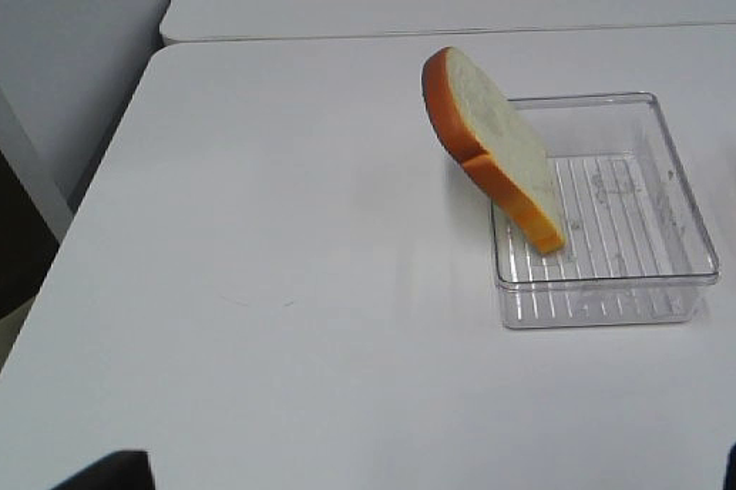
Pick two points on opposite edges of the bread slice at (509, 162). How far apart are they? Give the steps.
True size ≈ 14.0 cm
Opposite edges: (426, 64), (561, 224)
Size in pixels = √((561 − 426)² + (224 − 64)²) = 209 px
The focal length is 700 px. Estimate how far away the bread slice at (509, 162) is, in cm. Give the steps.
Depth = focal length × true size ÷ size in pixels = 700 × 14.0 ÷ 209 = 46.9 cm
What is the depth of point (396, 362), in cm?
44.1
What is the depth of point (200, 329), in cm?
46.4
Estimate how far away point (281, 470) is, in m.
0.40
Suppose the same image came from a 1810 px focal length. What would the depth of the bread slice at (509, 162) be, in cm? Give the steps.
Depth = focal length × true size ÷ size in pixels = 1810 × 14.0 ÷ 209 = 121.2 cm
